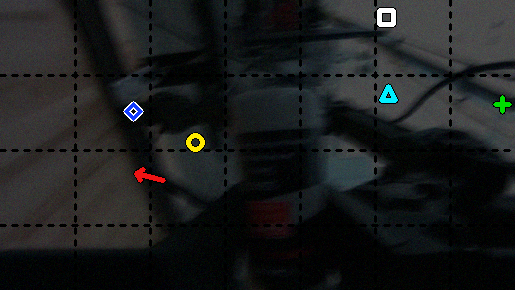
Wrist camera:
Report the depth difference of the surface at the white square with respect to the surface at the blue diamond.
2.97 m
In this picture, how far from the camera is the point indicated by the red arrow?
0.62 m
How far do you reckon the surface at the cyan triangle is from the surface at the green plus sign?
3.32 m
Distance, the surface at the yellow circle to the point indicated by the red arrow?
2.56 m
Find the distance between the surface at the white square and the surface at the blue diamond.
3.97 m
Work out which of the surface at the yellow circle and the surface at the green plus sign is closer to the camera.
the surface at the green plus sign
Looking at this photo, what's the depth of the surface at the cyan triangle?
4.51 m
